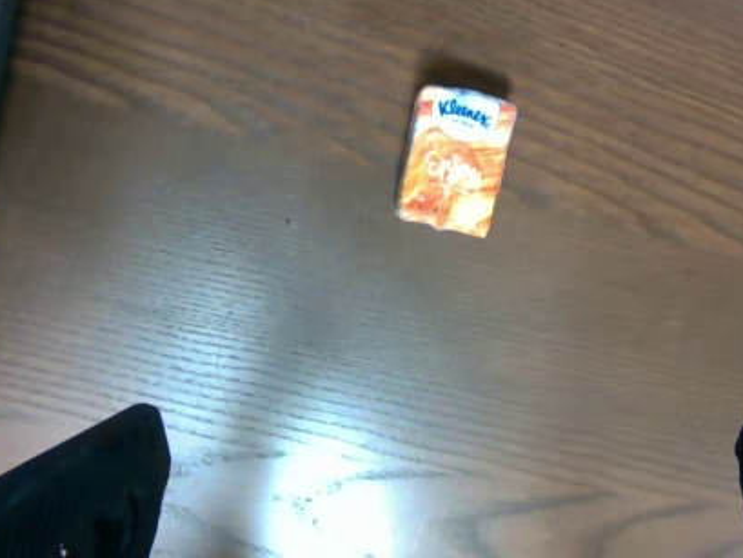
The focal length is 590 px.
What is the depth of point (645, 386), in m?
0.398
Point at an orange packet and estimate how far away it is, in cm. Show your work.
Location: (465, 120)
Endpoints: (440, 228), (469, 90)
Span in pixels = √((469 − 440)² + (228 − 90)²) = 141 px
True span ≈ 7.5 cm
Distance = focal length × true span ÷ span in pixels = 590 × 7.5 ÷ 141 = 31.4 cm
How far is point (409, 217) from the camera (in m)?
0.318
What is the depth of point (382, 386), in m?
0.361
